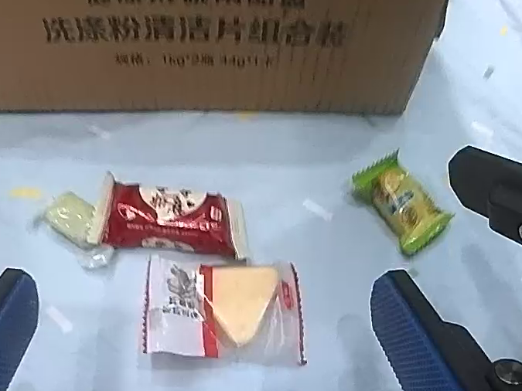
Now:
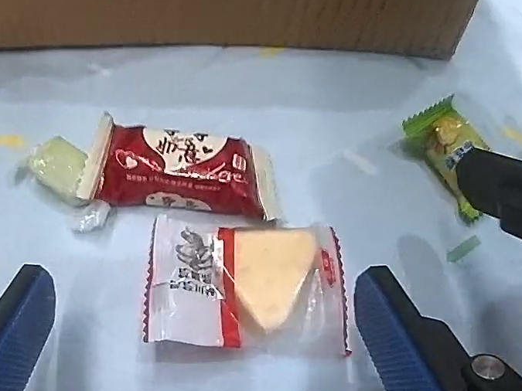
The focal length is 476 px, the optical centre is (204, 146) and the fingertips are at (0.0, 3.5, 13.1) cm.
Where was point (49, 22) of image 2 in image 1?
[57, 91]
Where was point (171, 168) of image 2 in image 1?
[162, 218]
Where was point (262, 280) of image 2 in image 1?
[235, 305]
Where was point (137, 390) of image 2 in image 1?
out of view
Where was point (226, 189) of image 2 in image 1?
[206, 235]
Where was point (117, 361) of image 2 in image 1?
[121, 368]
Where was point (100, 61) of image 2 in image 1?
[101, 124]
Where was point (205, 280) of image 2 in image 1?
[190, 306]
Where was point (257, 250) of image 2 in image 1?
[230, 282]
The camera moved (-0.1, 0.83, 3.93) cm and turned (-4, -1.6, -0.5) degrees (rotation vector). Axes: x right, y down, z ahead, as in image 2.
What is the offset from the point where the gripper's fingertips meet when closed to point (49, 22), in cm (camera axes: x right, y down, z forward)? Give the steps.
Match in image 1: (57, 91)
Lens distortion: too large to triangulate
Estimated depth ≈ 18.9 cm
Right of the camera ≈ -6.5 cm
Down from the camera ≈ -5.2 cm
From the fingertips = (right, down, depth) - fingertips = (-6.5, -5.2, 18.9) - (0.0, 3.5, 13.1) = (-6.5, -8.7, 5.8) cm
Would closing now pinch that exact spot? no
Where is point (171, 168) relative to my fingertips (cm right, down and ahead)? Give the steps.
Match in image 1: (162, 218)
Lens distortion: small
With the camera's turn undone = (162, 218) rotated by (4, 1.6, 0.5) degrees = (175, 184)
Shift in y = 184 - 168 = 16 px
Pixels from centre = 184 - 146 = 38 px
Depth = (focal length * move down - pixels from centre * move ahead) / shift = (476 * 0.83 - 38 * 3.93) / 16 = (395.08 - 149.34) / 16 = 245.74 / 16 = 15.4 cm
Right of the camera = (x - centre x) * depth / focal length = (171 - 204) * 15.4 / 476 = -1.1 cm
Down from the camera = (y - centre y) * depth / focal length = (168 - 146) * 15.4 / 476 = 0.7 cm
From the fingertips = (right, down, depth) - fingertips = (-1.1, 0.7, 15.4) - (0.0, 3.5, 13.1) = (-1.1, -2.8, 2.3) cm
Would closing now pinch that exact spot? no
